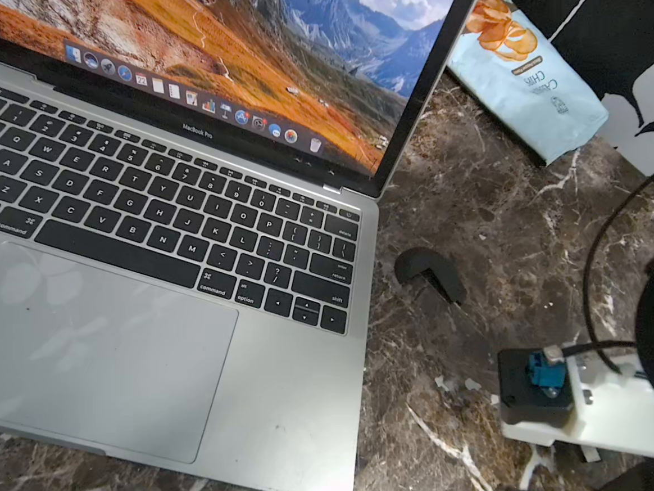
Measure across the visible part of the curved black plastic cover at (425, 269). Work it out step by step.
Actual size ≈ 5.7 cm
Edge pixels: (396, 258), (462, 283)
Size in the image = sqrt((462 - 396)^2 + (283 - 258)^2) = 71 px
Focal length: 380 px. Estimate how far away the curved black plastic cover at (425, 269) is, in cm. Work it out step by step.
Depth = focal length * actual size / size in the image = 380 * 5.7 / 71 = 30.5 cm
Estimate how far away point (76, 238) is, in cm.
22.7
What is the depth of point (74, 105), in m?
0.27
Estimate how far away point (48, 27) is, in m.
0.25
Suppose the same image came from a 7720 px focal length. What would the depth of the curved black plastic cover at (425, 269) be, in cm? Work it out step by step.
Depth = focal length * actual size / size in the image = 7720 * 5.7 / 71 = 619.8 cm
